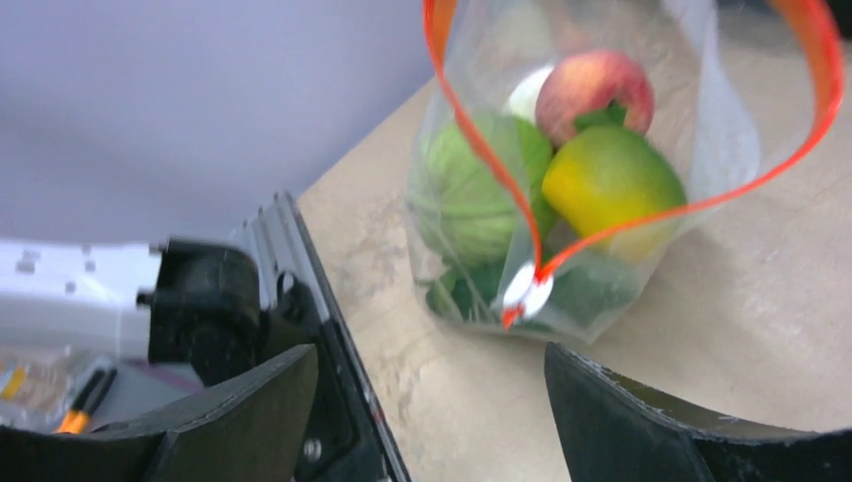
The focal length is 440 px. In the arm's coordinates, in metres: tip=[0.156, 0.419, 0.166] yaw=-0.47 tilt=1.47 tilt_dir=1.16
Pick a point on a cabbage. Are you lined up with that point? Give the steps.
Cabbage: at (462, 208)
Going straight down, the gripper lands at: (566, 464)
Offset right in the image ≈ -0.004 m
Offset up in the image ≈ 0.116 m
Image right, in the arm's axes = (cos(yaw), sin(yaw)) = (cos(-0.47), sin(-0.47)) = (0.892, -0.453)
Image up, in the arm's axes = (-sin(yaw), cos(yaw)) = (0.453, 0.892)
Move = offset right × image right + offset up × image up = -0.004 × (0.892, -0.453) + 0.116 × (0.453, 0.892) = (0.049, 0.105) m
New position = tip + move = (0.156, 0.419) + (0.049, 0.105) = (0.205, 0.524) m
Distance to move = √(0.049² + 0.105²) = 0.116 m
Lined up (within 0.02 m)? 0.116 ≥ 0.02, so no
